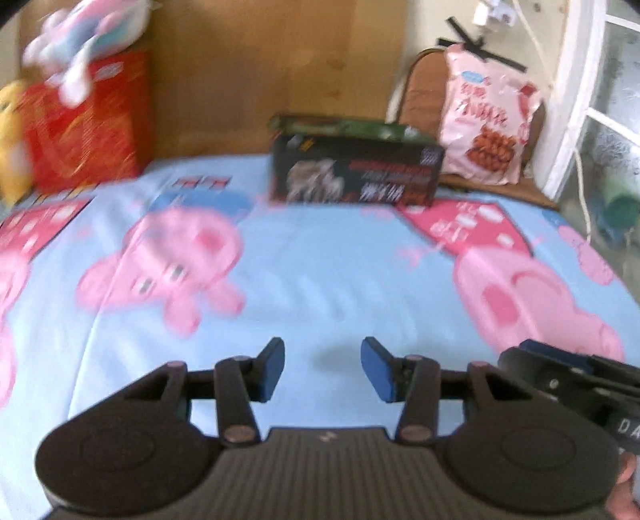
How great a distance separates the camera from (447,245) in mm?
292

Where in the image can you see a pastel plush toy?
(86, 38)

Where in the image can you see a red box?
[86, 119]

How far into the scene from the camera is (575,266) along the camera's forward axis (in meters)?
0.305

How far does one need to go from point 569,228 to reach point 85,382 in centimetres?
66.7

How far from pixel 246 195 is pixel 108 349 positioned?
0.739 feet

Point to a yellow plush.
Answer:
[12, 140]

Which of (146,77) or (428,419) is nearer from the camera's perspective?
(428,419)

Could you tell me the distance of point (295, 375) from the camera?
0.173 meters

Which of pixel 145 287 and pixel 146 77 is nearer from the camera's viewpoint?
pixel 145 287

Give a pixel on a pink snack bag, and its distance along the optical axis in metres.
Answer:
(485, 116), 0.382 metres

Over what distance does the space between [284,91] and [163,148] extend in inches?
8.93

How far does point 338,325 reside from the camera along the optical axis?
0.670ft

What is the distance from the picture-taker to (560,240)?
353mm

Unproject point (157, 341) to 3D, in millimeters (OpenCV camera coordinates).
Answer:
(-114, 44, 173)

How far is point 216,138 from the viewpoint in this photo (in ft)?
1.445

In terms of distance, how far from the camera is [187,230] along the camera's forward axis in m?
0.264

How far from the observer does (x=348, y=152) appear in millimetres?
290

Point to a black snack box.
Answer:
(355, 171)

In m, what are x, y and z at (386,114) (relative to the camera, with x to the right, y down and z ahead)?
(0.105, -0.288, 0.471)

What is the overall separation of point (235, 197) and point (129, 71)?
9.76 inches

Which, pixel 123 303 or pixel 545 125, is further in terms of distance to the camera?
pixel 545 125

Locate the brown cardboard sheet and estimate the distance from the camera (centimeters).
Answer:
(260, 67), 37.5 centimeters
